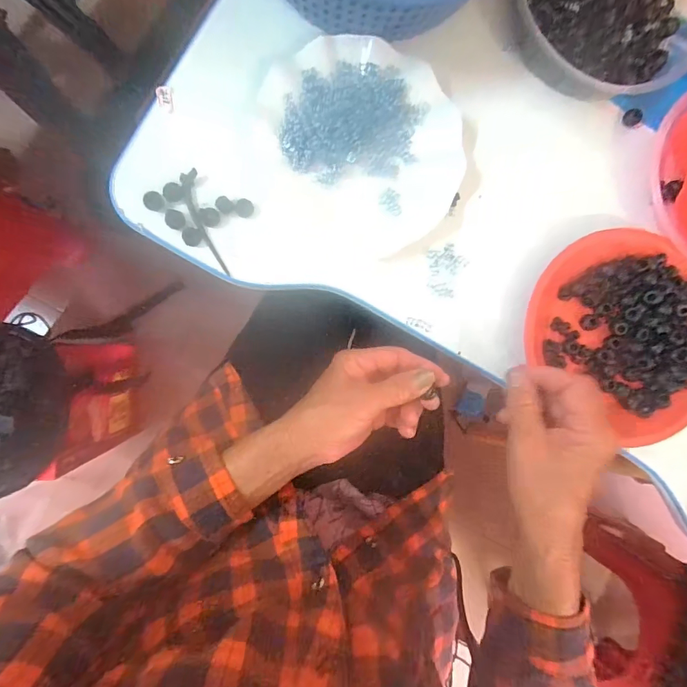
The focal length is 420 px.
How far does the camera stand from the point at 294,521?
1.176ft

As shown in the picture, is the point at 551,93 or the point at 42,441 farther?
the point at 42,441

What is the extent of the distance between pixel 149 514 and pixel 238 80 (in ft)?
1.253

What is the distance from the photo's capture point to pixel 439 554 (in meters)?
0.465

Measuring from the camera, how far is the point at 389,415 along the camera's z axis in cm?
37.6

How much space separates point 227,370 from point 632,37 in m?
0.510

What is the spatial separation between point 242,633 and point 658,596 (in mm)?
805

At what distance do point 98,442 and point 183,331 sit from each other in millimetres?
353

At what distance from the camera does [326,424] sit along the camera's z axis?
1.068 ft

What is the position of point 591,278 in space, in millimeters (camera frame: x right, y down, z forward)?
(232, -61, 395)

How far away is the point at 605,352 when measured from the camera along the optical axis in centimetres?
39.9

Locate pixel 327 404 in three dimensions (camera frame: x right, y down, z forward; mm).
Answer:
(-12, 46, 321)

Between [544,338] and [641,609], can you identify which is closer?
[544,338]

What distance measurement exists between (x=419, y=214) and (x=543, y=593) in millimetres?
312

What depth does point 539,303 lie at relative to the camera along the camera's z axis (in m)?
0.385

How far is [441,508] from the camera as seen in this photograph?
1.599 ft

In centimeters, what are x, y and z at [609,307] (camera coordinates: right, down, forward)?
(25.0, -3.4, 39.8)

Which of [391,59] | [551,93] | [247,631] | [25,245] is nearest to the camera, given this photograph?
[247,631]

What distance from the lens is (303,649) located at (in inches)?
9.82

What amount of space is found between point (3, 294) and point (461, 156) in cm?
90.2

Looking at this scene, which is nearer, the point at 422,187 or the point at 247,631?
the point at 247,631

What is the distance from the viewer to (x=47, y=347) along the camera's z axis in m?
0.618

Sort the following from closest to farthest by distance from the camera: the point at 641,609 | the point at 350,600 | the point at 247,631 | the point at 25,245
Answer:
the point at 247,631
the point at 350,600
the point at 641,609
the point at 25,245
